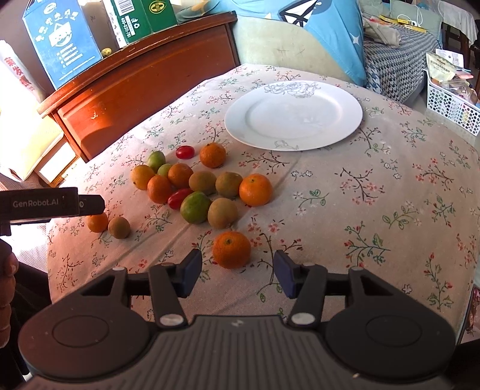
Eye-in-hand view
**Would a person facing the camera need to reach to their right to get the blue cover at (334, 22)?
Options: yes | no**
no

**Taking the top-left corner as the origin, which would have the minimum y pixel coordinate, the tangerine at (212, 153) or the orange at (230, 249)?
Options: the orange | the tangerine**
the tangerine

